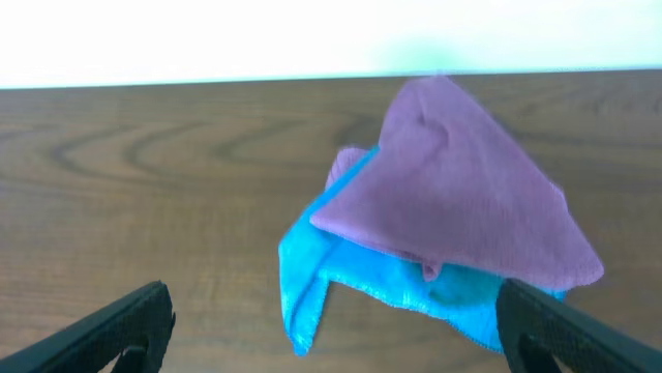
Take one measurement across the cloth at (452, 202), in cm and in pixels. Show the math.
True size ≈ 18.2 cm
Edge pixels: (380, 151), (571, 287)
Size in the image = sqrt((571 - 380)^2 + (287 - 151)^2) = 234 px
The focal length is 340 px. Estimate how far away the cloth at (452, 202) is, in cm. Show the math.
Depth = focal length * true size / size in the image = 340 * 18.2 / 234 = 26.4 cm
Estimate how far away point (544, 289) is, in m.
0.258
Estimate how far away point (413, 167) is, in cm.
28.5
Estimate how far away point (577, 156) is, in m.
0.341
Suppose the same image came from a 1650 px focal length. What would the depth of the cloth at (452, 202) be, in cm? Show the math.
Depth = focal length * true size / size in the image = 1650 * 18.2 / 234 = 128.3 cm
